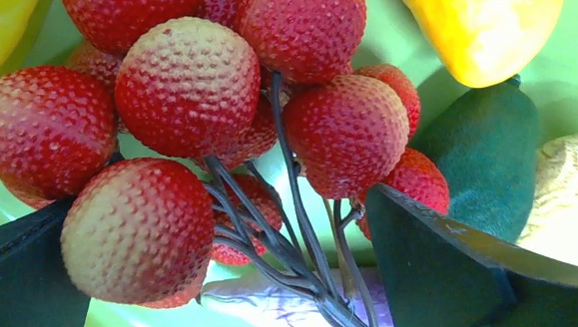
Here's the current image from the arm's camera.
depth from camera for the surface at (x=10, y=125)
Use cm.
approx. 9.3 centimetres
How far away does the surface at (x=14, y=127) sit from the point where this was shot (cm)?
approx. 9.3 centimetres
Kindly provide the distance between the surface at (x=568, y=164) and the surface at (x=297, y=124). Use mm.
approx. 136 millimetres
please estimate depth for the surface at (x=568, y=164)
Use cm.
approx. 19.5 centimetres
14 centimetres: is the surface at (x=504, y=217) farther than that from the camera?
yes
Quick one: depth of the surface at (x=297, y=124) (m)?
approx. 0.124 metres
